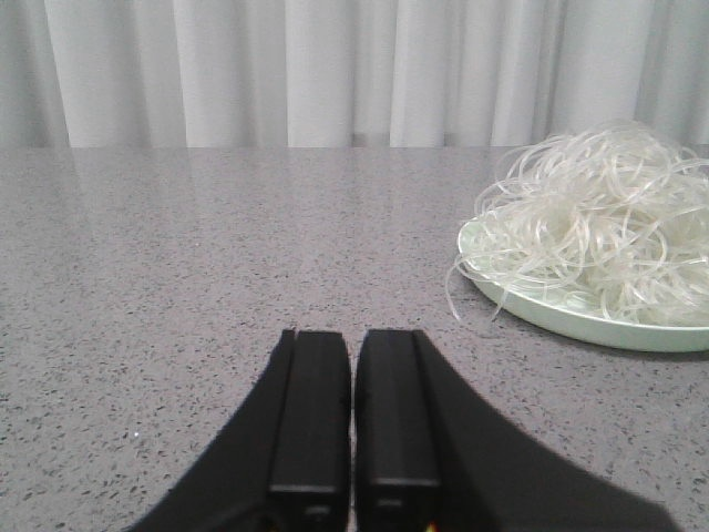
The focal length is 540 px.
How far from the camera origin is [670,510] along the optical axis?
18.7 centimetres

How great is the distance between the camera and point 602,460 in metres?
0.21

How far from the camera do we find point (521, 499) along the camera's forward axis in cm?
6.2

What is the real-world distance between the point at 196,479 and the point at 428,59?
65.9 cm

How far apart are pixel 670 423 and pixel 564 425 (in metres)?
0.04

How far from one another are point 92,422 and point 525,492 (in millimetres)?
218

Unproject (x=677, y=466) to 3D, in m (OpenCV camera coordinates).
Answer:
(0.121, 0.084, 0.205)

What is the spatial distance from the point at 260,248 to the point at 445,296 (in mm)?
146

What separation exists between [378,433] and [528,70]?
665 mm

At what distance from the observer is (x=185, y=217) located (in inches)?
18.21

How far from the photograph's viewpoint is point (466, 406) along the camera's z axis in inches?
3.31

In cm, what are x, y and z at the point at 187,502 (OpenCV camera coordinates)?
(-2.0, 3.1, 6.4)

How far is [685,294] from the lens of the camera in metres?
0.26

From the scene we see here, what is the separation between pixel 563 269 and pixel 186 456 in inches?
8.34

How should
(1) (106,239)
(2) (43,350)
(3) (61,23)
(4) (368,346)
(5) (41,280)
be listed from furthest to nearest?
(3) (61,23)
(1) (106,239)
(5) (41,280)
(2) (43,350)
(4) (368,346)

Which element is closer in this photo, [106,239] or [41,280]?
[41,280]

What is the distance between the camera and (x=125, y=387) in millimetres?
252

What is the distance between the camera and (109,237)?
0.42 meters

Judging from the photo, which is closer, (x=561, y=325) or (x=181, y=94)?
(x=561, y=325)

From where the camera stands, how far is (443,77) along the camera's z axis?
687mm

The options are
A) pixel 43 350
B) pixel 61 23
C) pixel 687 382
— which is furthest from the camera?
pixel 61 23

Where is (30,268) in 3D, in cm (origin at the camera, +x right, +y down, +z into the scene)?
(-22.2, 1.9, 37.4)

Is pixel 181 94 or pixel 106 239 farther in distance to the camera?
pixel 181 94
